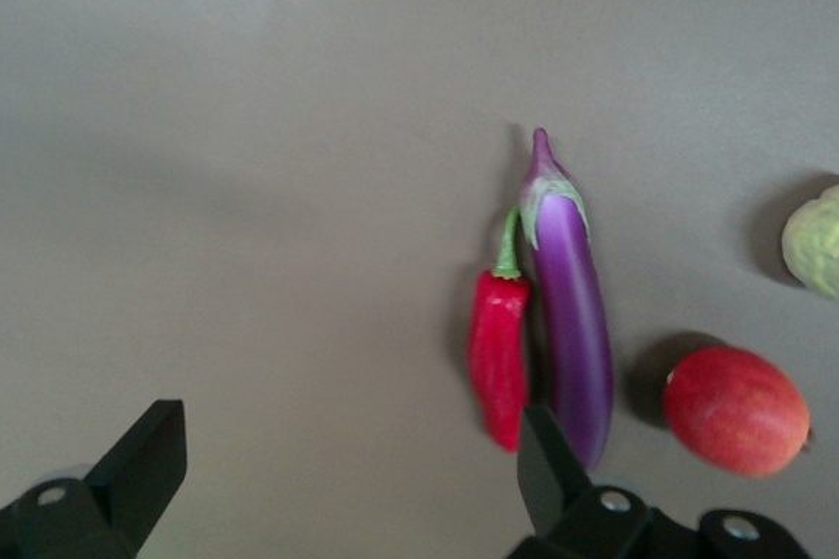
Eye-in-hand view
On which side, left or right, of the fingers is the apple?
right
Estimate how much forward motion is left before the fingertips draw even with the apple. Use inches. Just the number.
6.4
